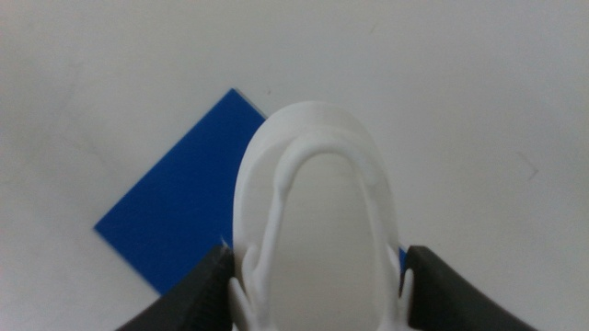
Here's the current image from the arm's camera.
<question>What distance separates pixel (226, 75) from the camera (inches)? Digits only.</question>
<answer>8.6</answer>
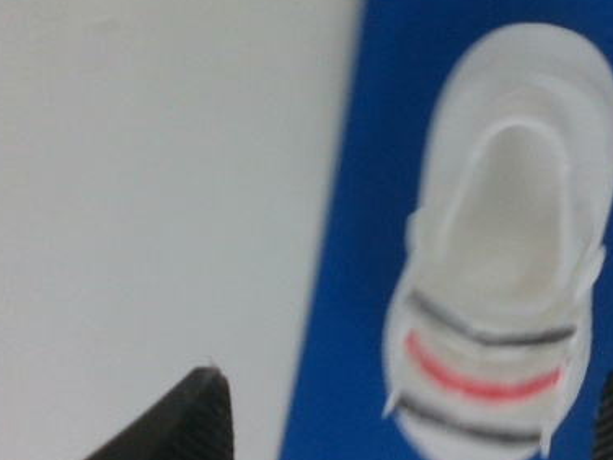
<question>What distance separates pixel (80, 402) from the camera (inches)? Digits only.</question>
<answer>10.6</answer>
